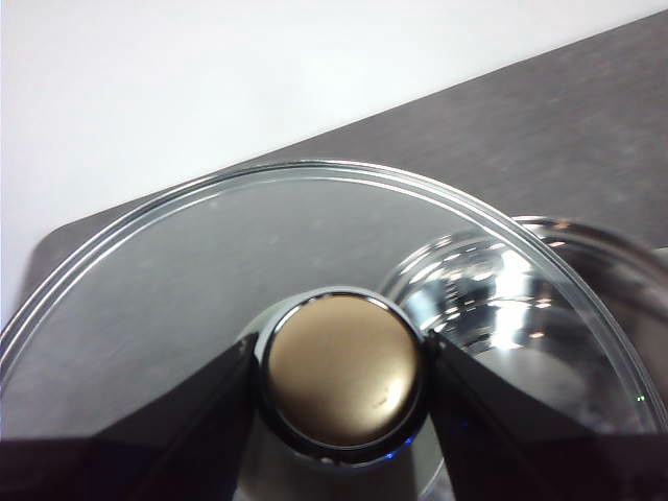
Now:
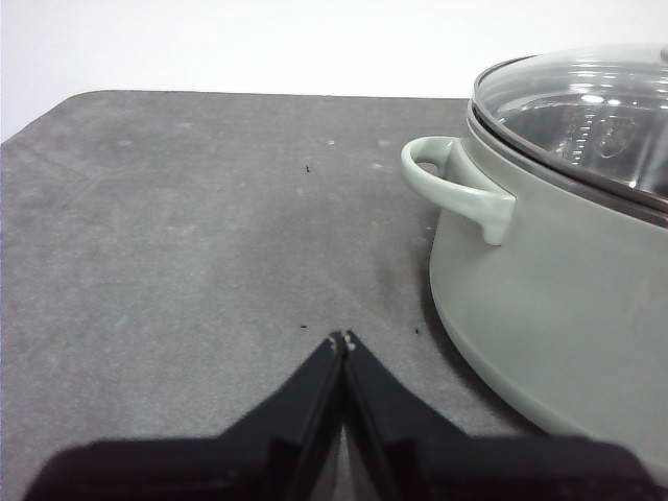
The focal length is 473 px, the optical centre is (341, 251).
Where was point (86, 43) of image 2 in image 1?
[31, 205]
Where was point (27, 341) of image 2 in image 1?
out of view
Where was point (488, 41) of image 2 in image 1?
[383, 70]
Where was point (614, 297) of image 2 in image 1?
out of view
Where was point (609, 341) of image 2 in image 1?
out of view
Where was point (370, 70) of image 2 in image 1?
[287, 132]
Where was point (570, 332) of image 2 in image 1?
out of view
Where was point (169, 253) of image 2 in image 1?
hidden
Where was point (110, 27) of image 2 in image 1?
[45, 186]
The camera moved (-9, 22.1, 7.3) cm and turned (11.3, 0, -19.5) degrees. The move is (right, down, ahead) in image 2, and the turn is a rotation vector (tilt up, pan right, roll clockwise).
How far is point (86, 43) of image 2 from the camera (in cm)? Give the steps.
Match in image 1: (31, 205)
Lens distortion: small
Without the rotation = (31, 205) rotated by (-11.3, 0, 19.5) degrees = (54, 198)
Disparity in y = 198 - 43 = 155 px
Pixels from centre = 198 - 251 = -53 px
Depth = (focal length * move down - pixels from centre * move ahead) / disparity = (473 * 22.1 - (-53) * 7.3) / 155 = (10453.3 - (-386.9)) / 155 = 10840.2 / 155 = 69.9 cm
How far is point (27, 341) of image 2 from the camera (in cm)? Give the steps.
Match in image 1: out of view, so can't triangulate
Estimated depth: about 28.6 cm
